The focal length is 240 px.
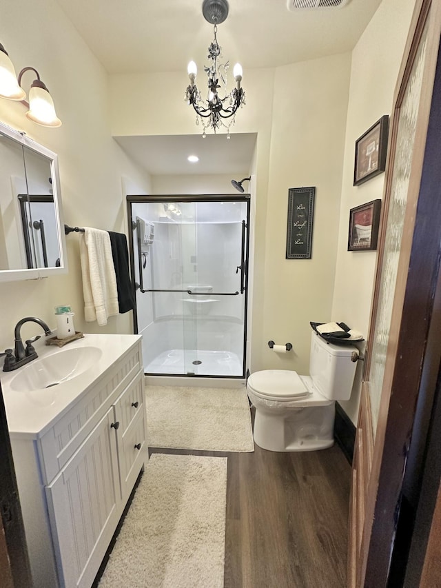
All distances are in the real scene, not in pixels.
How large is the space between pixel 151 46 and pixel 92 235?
4.54 feet

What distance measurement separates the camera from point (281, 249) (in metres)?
2.02

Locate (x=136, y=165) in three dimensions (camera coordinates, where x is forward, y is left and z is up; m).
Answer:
(2.56, 0.90, 1.37)

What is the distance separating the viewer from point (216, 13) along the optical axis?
140 centimetres

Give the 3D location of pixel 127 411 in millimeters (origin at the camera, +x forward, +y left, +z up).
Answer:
(1258, 487, -615)

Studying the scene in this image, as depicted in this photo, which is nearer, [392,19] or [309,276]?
[392,19]

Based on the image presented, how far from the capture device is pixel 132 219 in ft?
7.75

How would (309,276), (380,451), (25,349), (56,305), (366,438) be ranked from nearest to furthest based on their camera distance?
(380,451) → (366,438) → (25,349) → (56,305) → (309,276)

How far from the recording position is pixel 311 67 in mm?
1749

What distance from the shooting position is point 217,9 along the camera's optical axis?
138cm

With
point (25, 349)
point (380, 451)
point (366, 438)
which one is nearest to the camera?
point (380, 451)

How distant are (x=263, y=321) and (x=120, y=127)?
2.04 metres

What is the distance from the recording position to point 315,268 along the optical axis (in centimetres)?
199

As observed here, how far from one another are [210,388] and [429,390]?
228cm

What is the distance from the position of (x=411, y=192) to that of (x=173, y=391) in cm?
243

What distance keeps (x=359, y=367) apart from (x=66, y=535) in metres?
1.67

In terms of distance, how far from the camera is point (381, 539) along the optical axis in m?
0.45

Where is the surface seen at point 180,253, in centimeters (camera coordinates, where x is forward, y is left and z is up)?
(289, 49, 49)

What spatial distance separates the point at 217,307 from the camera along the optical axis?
2.93 meters

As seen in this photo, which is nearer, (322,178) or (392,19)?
(392,19)

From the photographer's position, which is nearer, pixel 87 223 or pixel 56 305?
pixel 56 305

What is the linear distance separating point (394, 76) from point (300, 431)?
220cm

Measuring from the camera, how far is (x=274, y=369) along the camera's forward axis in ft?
6.72
